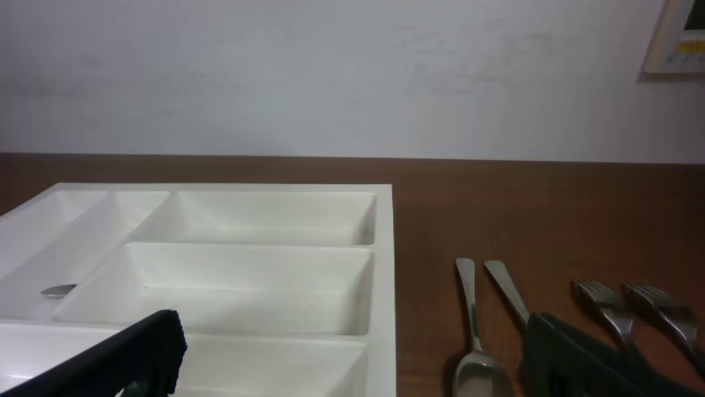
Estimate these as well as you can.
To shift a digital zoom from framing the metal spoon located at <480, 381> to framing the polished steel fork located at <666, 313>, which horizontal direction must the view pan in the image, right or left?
Right

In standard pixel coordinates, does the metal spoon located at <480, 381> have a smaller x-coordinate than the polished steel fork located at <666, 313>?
Yes

